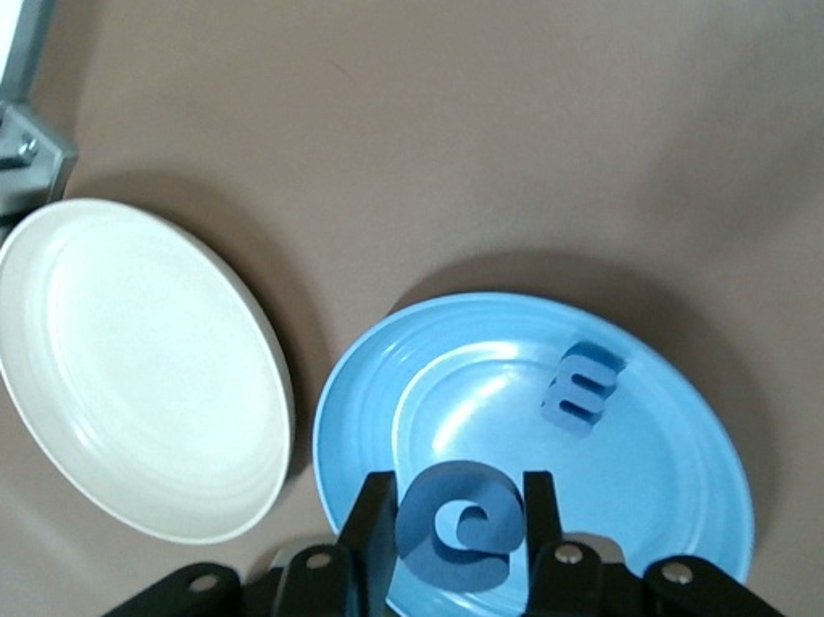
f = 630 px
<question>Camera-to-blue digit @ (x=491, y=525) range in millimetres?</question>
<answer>150</answer>
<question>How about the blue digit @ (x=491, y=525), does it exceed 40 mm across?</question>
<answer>no</answer>
